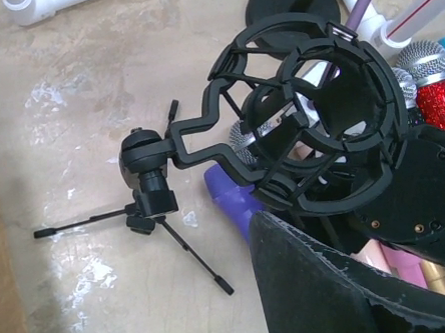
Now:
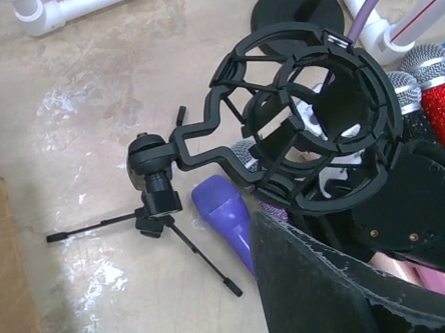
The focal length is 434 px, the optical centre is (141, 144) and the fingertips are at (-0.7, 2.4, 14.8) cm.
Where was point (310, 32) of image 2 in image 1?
[313, 24]
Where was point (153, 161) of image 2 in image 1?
[148, 158]
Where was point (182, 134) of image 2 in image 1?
[179, 130]
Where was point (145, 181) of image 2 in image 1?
[139, 180]
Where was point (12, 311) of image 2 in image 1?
out of view
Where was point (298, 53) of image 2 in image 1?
[302, 46]
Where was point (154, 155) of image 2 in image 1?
[150, 152]
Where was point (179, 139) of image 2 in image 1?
[176, 135]
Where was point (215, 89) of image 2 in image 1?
[215, 82]
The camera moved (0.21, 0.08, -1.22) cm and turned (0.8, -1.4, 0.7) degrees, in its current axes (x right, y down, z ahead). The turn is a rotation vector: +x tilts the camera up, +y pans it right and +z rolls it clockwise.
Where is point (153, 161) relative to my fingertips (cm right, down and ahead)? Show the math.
In image 1: (148, 158)
Lens distortion: small
With the camera's turn undone = (148, 158) rotated by (-0.8, 1.4, -0.7) degrees = (159, 164)
Parallax in x = 159 - 153 = 6 px, too small to triangulate
Depth ~ 18.2 cm
Right of the camera = (x - centre x) * depth / focal length = (153 - 141) * 18.2 / 434 = 0.5 cm
Down from the camera = (y - centre y) * depth / focal length = (161 - 144) * 18.2 / 434 = 0.7 cm
Offset = (right, down, depth) - fingertips = (0.5, 0.7, 18.2) - (-0.7, 2.4, 14.8) = (1.2, -1.7, 3.4) cm
If I closed now, would that point be between the fingertips? no
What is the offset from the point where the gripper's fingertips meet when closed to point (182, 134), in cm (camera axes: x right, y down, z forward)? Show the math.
In image 1: (179, 130)
Lens distortion: small
With the camera's turn undone = (179, 130) rotated by (-0.8, 1.4, -0.7) degrees = (190, 136)
Parallax in x = 190 - 182 = 8 px, too small to triangulate
Depth ~ 19.0 cm
Right of the camera = (x - centre x) * depth / focal length = (182 - 141) * 19.0 / 434 = 1.8 cm
Down from the camera = (y - centre y) * depth / focal length = (134 - 144) * 19.0 / 434 = -0.4 cm
Offset = (right, down, depth) - fingertips = (1.8, -0.4, 19.0) - (-0.7, 2.4, 14.8) = (2.5, -2.8, 4.2) cm
If I closed now, would that point be between the fingertips? no
